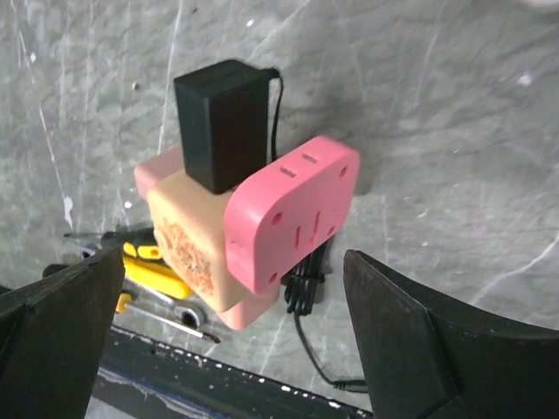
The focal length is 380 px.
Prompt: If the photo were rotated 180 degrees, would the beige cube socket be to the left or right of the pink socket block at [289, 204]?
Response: right

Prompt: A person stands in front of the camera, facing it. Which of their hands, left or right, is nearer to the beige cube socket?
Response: right

